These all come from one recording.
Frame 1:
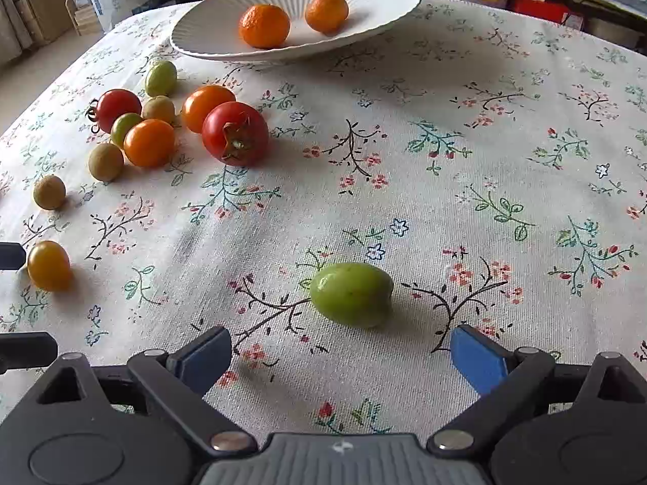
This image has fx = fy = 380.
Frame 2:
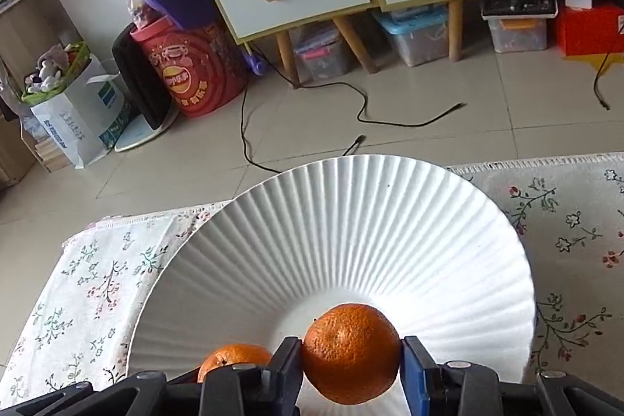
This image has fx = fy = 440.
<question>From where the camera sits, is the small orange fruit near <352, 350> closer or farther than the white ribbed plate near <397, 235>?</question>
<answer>closer</answer>
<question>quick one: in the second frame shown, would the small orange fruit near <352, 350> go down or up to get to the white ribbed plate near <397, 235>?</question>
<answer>up</answer>
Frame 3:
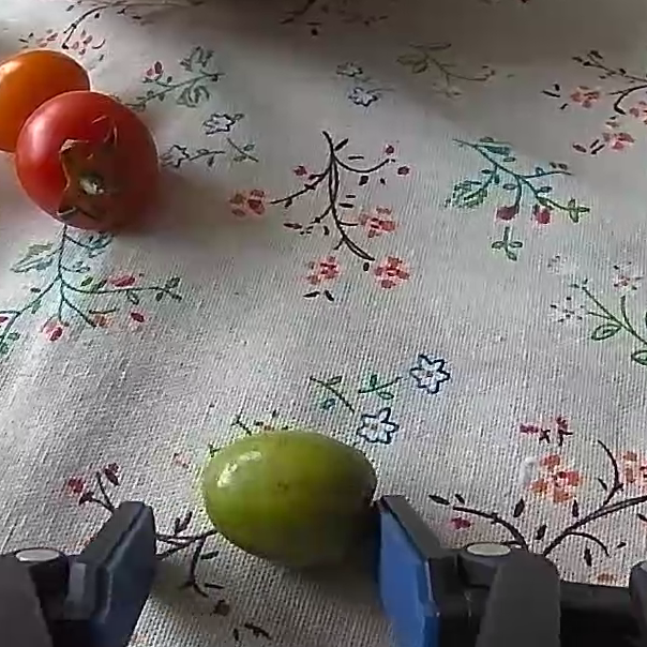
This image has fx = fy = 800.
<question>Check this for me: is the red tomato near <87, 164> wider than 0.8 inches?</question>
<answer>yes</answer>
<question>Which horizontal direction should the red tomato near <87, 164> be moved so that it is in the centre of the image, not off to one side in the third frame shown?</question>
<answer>right</answer>
